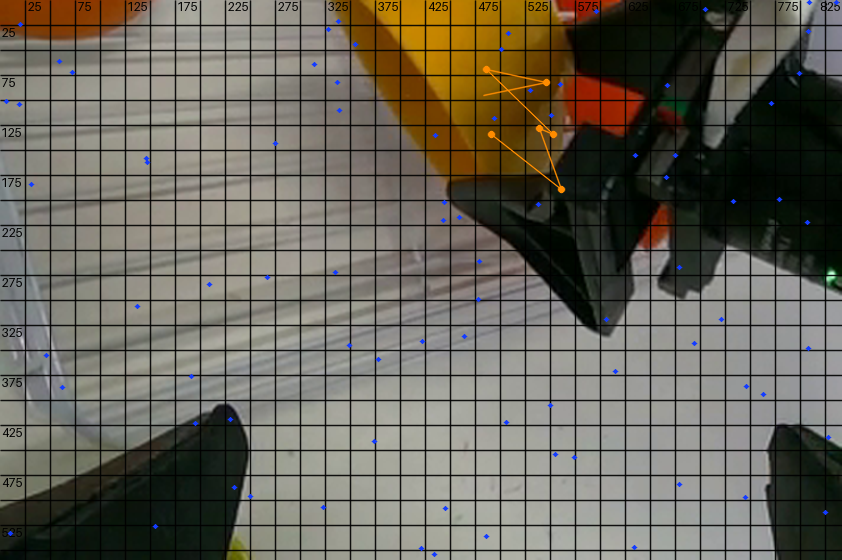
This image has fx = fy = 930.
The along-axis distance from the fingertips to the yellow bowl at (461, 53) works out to 0.179 m.
